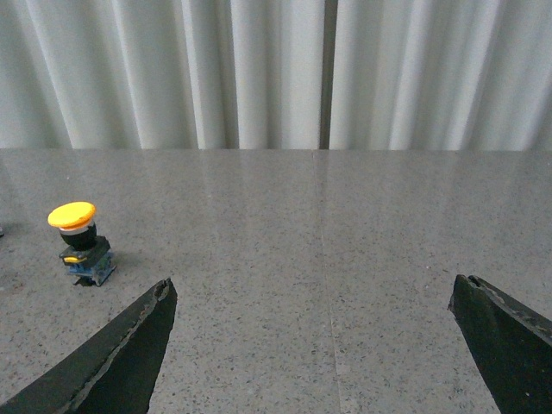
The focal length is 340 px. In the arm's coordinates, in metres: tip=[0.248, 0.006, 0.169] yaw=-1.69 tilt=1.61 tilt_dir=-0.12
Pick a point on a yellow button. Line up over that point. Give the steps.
Yellow button: pixel (80, 242)
Spot straight below the gripper: below the picture
Error right in the picture: about -0.190 m
Error up in the picture: about 0.186 m
Picture right, in the arm's axes = (cos(yaw), sin(yaw)) = (cos(-1.69), sin(-1.69)) = (-0.119, -0.993)
Picture up, in the arm's axes = (-sin(yaw), cos(yaw)) = (0.993, -0.119)
Move = error right * picture right + error up * picture up = -0.190 * (-0.119, -0.993) + 0.186 * (0.993, -0.119) = (0.207, 0.167) m
New position = tip + move = (0.248, 0.006) + (0.207, 0.167) = (0.455, 0.173) m
Distance to move = sqrt(0.207^2 + 0.167^2) = 0.266 m
Lined up to begin with (within 0.02 m)? 0.266 >= 0.02, so no
